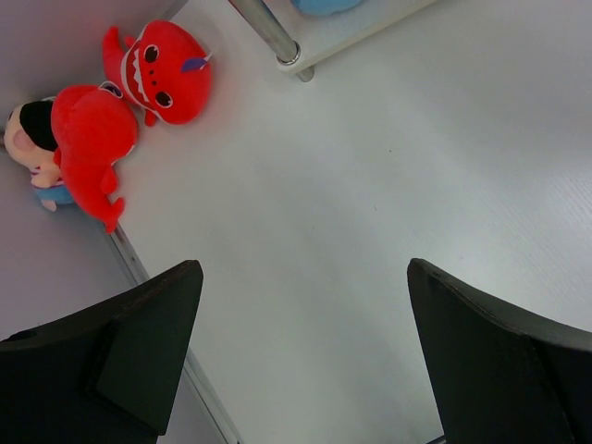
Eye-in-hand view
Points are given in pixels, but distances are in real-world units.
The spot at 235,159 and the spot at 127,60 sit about 7.7 inches from each other.
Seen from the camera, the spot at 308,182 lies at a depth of 19.3 inches.
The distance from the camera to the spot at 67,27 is 20.1 inches.
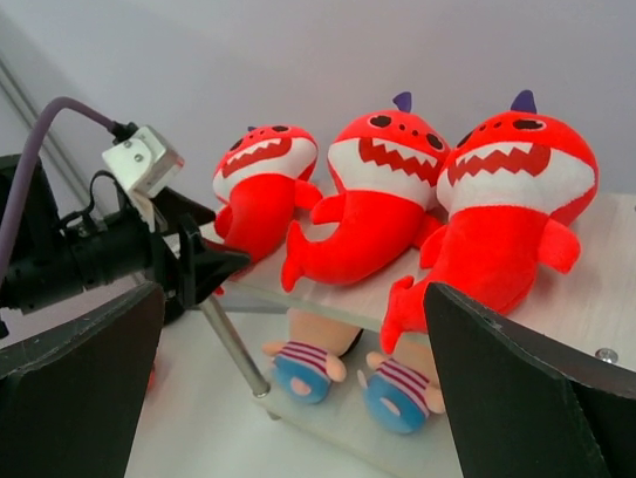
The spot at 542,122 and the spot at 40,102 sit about 34.1 inches from each other.
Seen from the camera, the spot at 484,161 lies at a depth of 13.4 inches.
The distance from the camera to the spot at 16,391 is 2.8 inches.
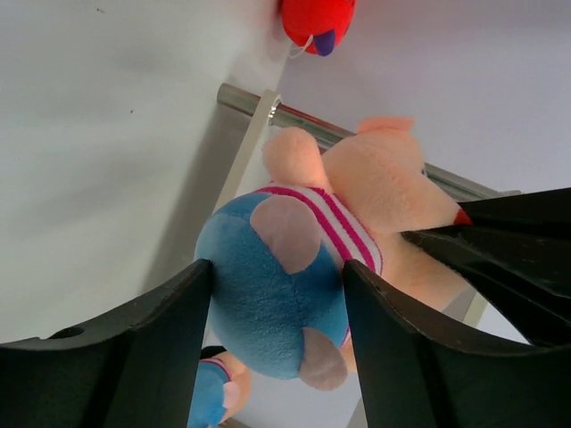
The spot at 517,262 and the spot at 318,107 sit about 20.8 inches from each other.
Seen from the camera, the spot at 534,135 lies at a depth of 22.1 inches.
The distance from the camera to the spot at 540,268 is 5.1 inches.
